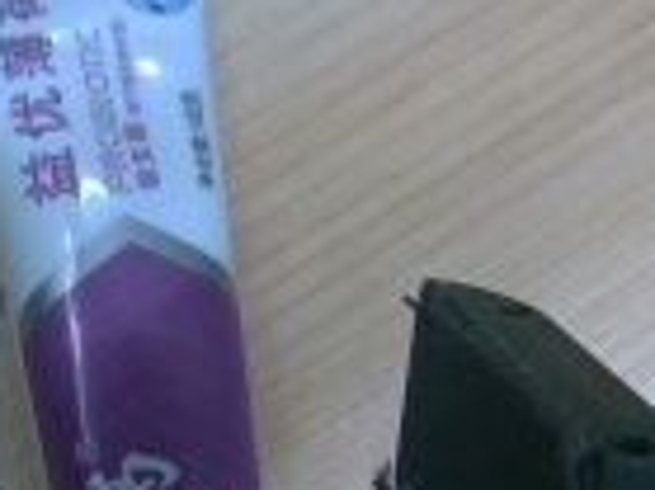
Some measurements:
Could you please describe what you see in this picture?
A white and purple tube with Chinese characters and the word "PROBIOTIC" on it lies along the left side of a light wood-grain surface. At the lower right is a dark, angular object that looks like part of a gripper. The picture is rather blurry.
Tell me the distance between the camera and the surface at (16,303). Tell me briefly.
Roughly 14.7 cm from the viewpoint.
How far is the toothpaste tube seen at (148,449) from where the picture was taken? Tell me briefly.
13.9 cm from the camera.
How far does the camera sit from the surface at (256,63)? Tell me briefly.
Looks like 17.7 cm.
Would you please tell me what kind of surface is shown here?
It is a light-coloured surface with a wood-grain pattern.
